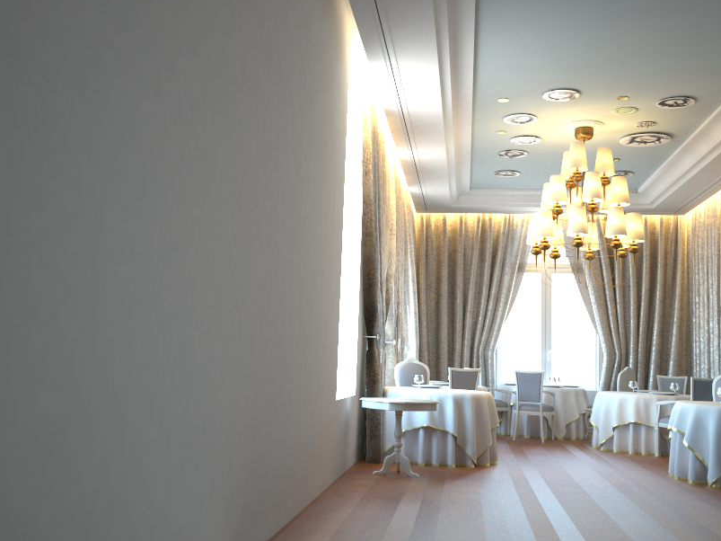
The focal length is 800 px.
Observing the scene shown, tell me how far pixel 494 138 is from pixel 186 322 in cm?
847

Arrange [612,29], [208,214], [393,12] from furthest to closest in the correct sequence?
[612,29]
[393,12]
[208,214]

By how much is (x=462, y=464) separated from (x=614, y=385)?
6.44 m

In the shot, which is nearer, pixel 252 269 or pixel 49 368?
pixel 49 368

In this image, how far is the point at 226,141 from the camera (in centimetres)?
399

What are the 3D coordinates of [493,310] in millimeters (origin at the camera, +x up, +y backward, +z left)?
(-753, -15112, -2503)

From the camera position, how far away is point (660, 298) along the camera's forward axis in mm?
14770

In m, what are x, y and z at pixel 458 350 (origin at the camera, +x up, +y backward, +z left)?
(-1.50, -15.10, -1.84)

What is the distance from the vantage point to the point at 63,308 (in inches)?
94.2

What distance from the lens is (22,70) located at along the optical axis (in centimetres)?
214

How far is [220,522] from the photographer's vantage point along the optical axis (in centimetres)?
403

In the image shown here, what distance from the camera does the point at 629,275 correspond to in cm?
1493

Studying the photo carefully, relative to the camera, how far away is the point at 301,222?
5840 millimetres

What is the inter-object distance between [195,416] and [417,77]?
5.45 metres

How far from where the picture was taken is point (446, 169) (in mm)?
12023

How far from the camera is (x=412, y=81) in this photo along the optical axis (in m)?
8.30

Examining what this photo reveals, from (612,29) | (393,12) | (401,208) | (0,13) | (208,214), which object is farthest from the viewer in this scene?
(401,208)

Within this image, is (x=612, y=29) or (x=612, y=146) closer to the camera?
(x=612, y=29)

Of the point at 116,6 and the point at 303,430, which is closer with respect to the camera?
the point at 116,6

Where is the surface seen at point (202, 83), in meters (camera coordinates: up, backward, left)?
(0.85, -3.60, 0.72)

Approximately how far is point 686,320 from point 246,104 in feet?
41.4

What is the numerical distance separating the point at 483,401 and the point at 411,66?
397 centimetres

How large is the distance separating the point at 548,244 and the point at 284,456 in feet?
18.5
